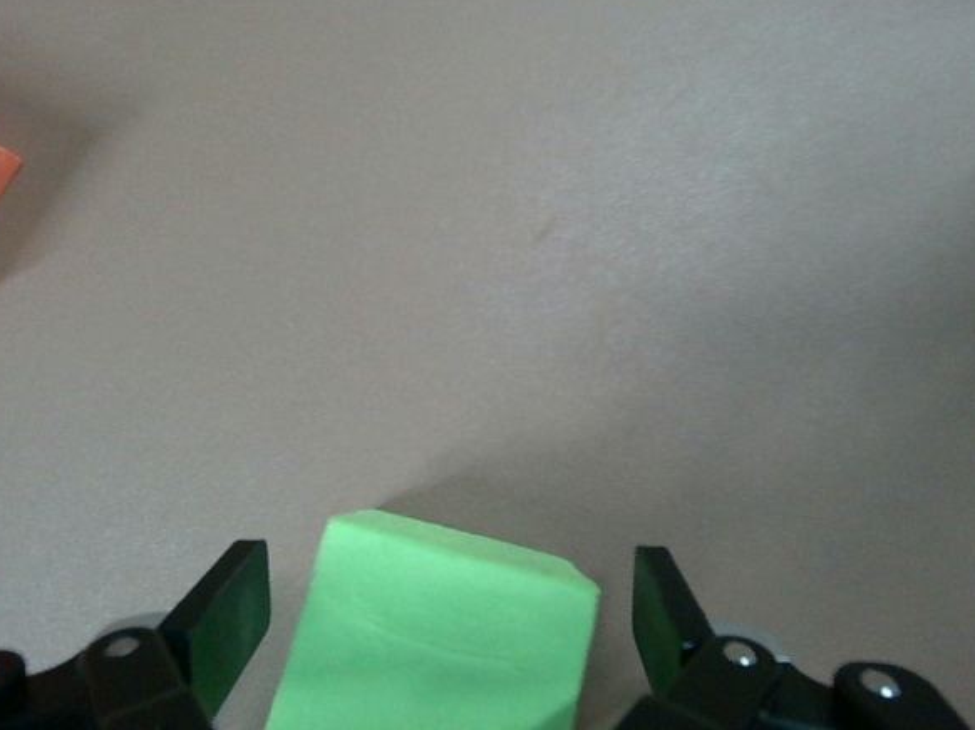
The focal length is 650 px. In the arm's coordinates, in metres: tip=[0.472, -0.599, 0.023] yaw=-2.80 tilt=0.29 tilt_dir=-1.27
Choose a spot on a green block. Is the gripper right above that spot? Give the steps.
Green block: pixel (438, 628)
Where the gripper would land: (451, 581)
Error right in the picture ~ -0.002 m
Error up in the picture ~ -0.005 m
Picture right, in the arm's axes = (cos(yaw), sin(yaw)) = (cos(-2.80), sin(-2.80)) = (-0.942, -0.335)
Picture up, in the arm's axes = (-sin(yaw), cos(yaw)) = (0.335, -0.942)
Move = error right * picture right + error up * picture up = -0.002 * (-0.942, -0.335) + (-0.005) * (0.335, -0.942) = (0.000, 0.005) m
Target = tip + move = (0.472, -0.599) + (0.000, 0.005) = (0.472, -0.594) m
Length of the move = sqrt(0.000**2 + 0.005**2) = 0.005 m
Lined up (within 0.02 m)? 0.005 < 0.02, so yes
